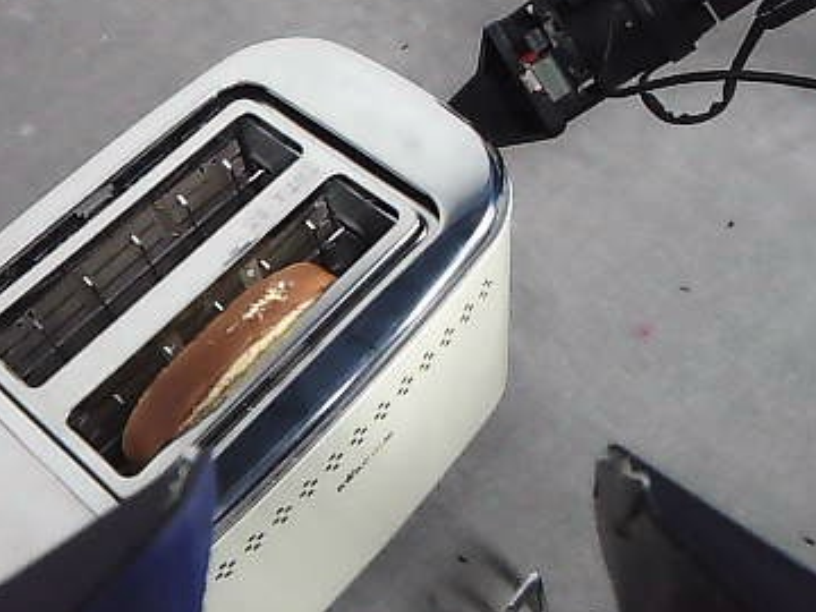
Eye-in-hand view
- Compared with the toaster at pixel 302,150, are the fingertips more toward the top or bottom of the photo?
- Bottom
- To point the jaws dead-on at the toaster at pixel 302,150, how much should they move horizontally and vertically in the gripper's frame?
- 4.3 cm to the left and 2.8 cm down
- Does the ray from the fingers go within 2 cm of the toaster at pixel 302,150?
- Nope
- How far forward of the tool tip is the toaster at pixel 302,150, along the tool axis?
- About 29.7 cm
